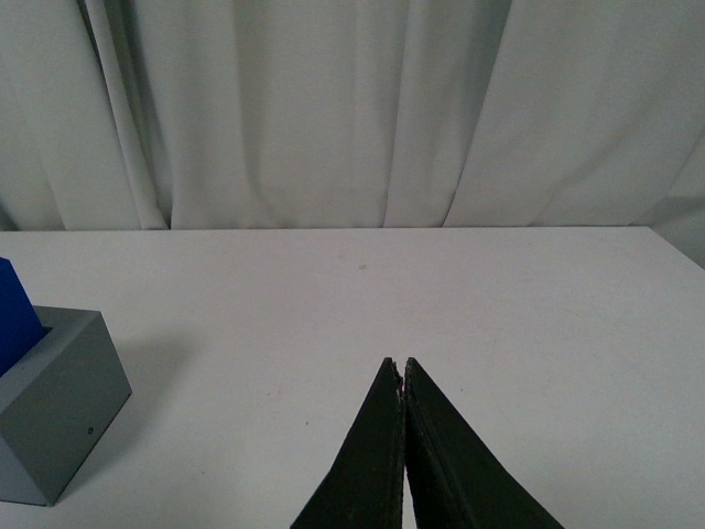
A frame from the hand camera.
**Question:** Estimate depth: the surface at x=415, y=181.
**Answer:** 51.2 centimeters.

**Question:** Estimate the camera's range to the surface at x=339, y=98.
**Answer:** 45.7 centimeters.

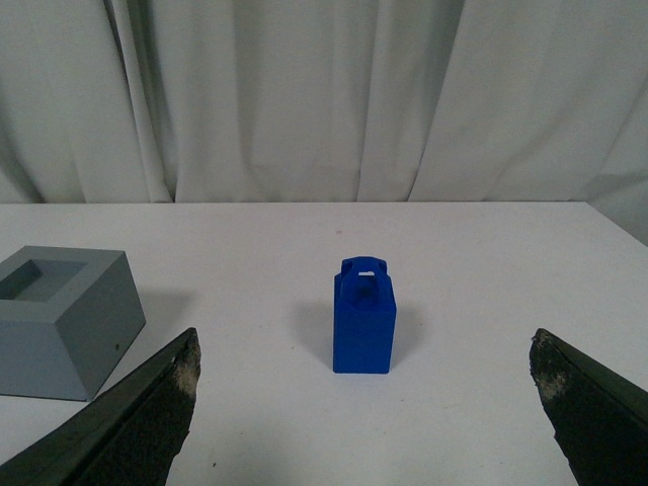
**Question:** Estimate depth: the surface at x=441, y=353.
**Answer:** 34.2 centimeters.

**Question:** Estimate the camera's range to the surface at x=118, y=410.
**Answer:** 6.9 centimeters.

